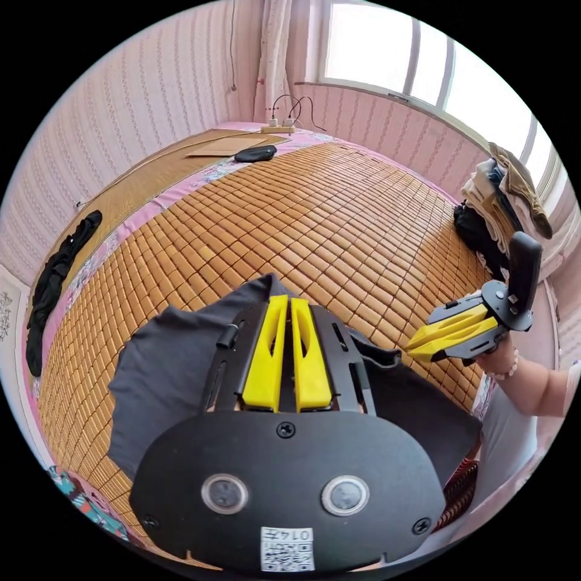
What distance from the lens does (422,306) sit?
245 mm

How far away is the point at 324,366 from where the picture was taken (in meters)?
0.074

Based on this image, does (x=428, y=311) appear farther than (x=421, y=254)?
No

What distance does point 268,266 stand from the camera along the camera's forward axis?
0.266 metres

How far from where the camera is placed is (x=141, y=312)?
220mm

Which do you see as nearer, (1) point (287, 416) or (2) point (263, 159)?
(1) point (287, 416)

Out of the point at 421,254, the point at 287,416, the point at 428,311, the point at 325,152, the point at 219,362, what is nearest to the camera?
the point at 287,416

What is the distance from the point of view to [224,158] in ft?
1.557

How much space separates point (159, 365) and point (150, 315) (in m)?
0.086

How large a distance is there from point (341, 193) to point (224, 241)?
30.8cm

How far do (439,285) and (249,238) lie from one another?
384 millimetres

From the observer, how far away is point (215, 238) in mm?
290

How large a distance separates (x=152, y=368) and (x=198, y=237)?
9.71 inches

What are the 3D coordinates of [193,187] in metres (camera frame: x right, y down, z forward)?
(-0.285, -0.313, 0.384)

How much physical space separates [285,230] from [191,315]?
21.7 centimetres

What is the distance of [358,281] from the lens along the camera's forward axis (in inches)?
10.30

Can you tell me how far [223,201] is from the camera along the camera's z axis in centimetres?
34.4

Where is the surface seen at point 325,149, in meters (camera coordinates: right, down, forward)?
(0.133, -0.598, 0.534)

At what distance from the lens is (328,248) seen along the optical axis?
28.9 cm

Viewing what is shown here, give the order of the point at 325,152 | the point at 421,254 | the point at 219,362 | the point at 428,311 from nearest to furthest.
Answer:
the point at 219,362 < the point at 428,311 < the point at 421,254 < the point at 325,152

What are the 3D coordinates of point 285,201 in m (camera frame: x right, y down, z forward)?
(-0.016, -0.213, 0.347)

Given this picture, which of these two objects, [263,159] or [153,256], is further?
[263,159]

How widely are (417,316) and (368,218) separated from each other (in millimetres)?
232
